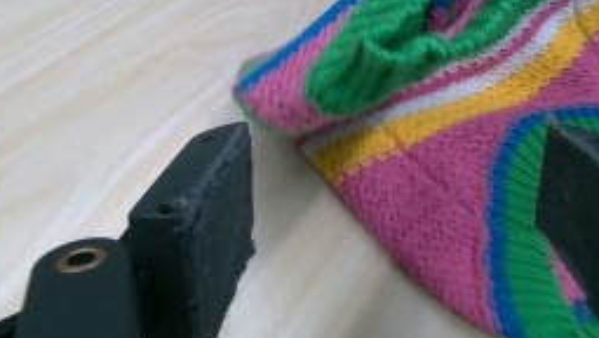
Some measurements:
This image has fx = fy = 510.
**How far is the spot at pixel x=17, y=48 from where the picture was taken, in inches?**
8.8 inches

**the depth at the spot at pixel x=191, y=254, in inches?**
2.9 inches

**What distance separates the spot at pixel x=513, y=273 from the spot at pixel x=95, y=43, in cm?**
19.3 centimetres

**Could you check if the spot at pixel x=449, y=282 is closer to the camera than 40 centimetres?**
yes

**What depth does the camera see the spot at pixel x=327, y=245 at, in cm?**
17.2 centimetres

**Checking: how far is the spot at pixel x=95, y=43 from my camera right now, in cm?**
22.9 centimetres

